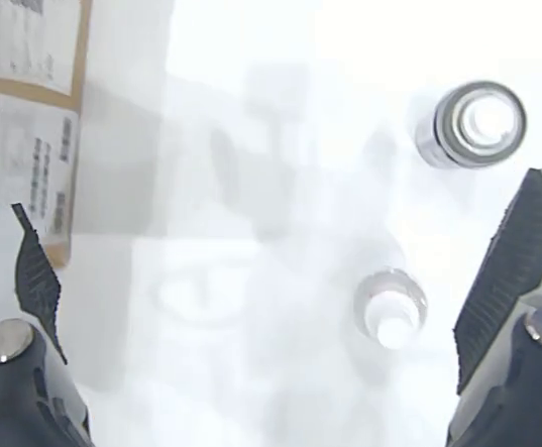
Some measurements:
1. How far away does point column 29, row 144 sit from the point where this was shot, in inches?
Point column 29, row 144 sits about 12.2 inches away.
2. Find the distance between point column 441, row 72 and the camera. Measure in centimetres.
Approximately 31.5 centimetres.
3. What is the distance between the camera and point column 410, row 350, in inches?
13.6 inches, roughly.
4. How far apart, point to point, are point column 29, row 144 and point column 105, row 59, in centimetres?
About 9.4 centimetres.
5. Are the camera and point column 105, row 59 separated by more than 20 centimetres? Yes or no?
yes
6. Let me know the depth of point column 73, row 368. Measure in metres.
Point column 73, row 368 sits about 0.399 metres away.
